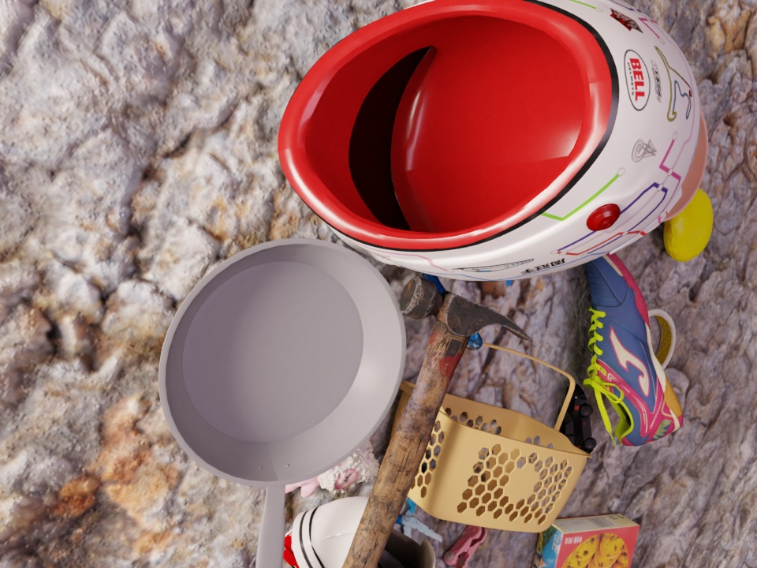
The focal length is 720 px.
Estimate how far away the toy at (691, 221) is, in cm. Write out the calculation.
Edges: (712, 208), (667, 253)
Real size ≈ 7.9 cm
Size in pixels = √((712 − 667)² + (253 − 208)²) = 64 px
Depth = focal length × real size / size in pixels = 720 × 7.9 / 64 = 88.9 cm
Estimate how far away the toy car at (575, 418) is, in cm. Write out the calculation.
Edges: (577, 384), (589, 453)
Real size ≈ 8.3 cm
Size in pixels = √((589 − 577)² + (453 − 384)²) = 70 px
Depth = focal length × real size / size in pixels = 720 × 8.3 / 70 = 85.4 cm
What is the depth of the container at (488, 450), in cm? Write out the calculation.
Edges: (539, 359), (479, 527)
Real size ≈ 18.1 cm
Size in pixels = √((539 − 479)² + (527 − 359)²) = 178 px
Depth = focal length × real size / size in pixels = 720 × 18.1 / 178 = 73.2 cm
